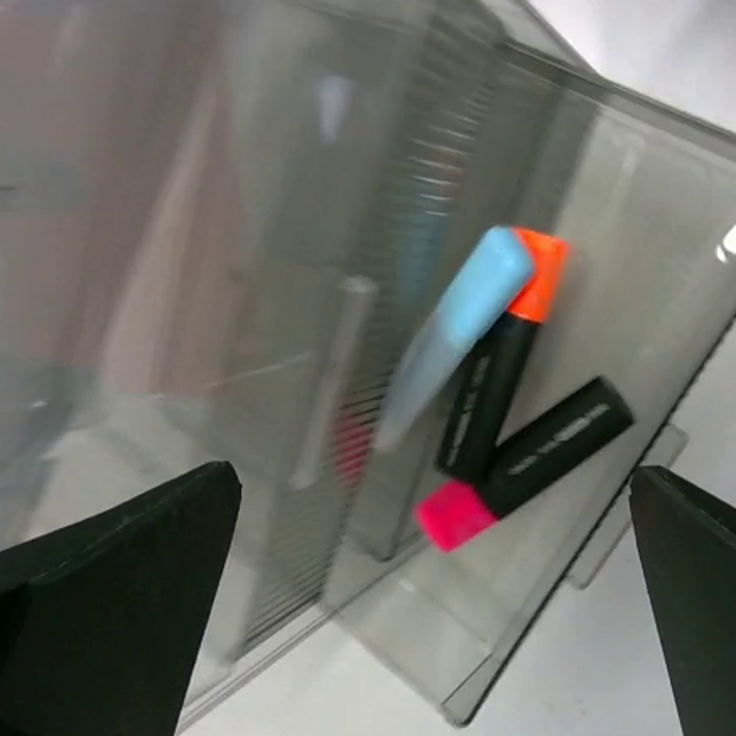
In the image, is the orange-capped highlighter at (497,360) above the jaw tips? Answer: yes
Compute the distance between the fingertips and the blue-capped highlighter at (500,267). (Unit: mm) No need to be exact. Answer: 115 mm
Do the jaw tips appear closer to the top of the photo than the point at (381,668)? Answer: yes
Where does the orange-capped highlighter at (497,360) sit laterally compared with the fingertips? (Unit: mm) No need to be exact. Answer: right: 21 mm
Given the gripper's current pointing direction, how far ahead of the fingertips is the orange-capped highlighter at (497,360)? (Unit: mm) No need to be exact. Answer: 99 mm
